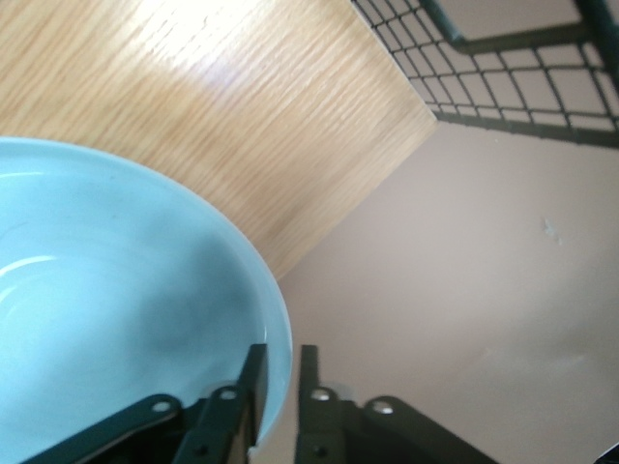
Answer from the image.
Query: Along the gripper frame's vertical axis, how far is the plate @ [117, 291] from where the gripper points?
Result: Up 3.6 cm
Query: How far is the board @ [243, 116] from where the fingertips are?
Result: 10.8 cm
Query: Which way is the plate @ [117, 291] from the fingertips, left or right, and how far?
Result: Left 7.1 cm
